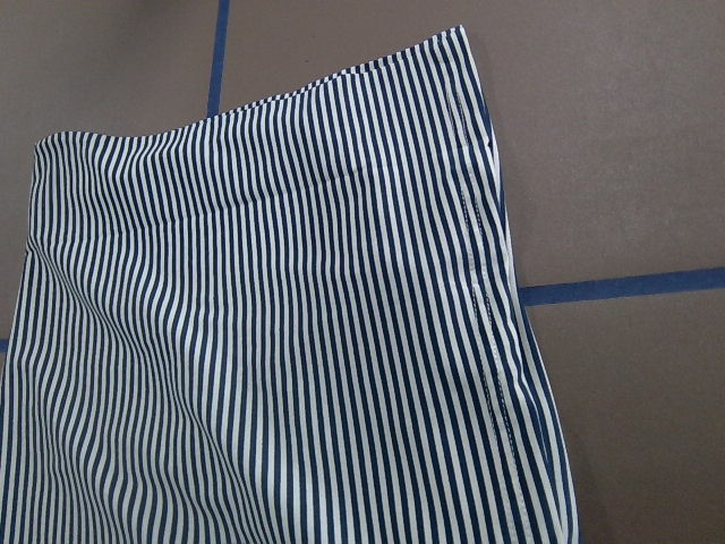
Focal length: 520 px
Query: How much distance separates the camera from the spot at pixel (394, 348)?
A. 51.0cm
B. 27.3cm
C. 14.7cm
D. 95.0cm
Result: B. 27.3cm
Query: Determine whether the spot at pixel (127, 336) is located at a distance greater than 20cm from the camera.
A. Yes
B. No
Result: A. Yes
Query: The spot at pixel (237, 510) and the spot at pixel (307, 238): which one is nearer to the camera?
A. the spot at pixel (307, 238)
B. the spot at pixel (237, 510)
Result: B. the spot at pixel (237, 510)
